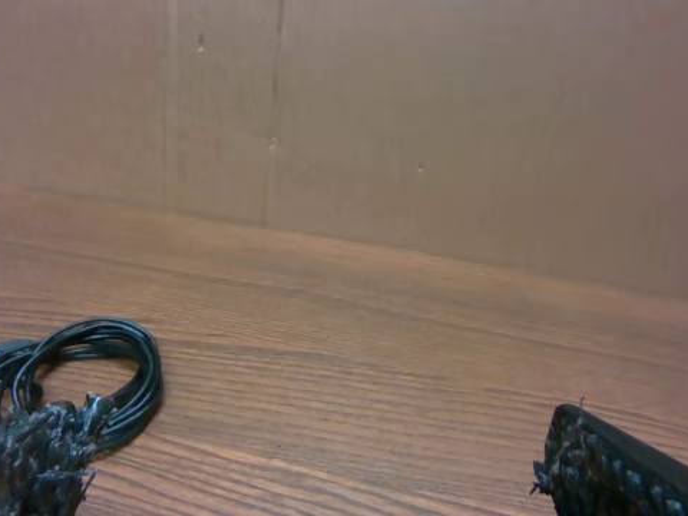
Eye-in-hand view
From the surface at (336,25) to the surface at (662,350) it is 20 inches.
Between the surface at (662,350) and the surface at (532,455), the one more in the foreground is the surface at (532,455).
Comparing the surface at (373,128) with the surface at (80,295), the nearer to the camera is the surface at (80,295).
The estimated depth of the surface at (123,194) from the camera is 26 inches.
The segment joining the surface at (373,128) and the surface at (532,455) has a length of 16 inches.
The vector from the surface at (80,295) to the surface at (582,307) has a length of 21 inches.
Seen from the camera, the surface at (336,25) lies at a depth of 21 inches.
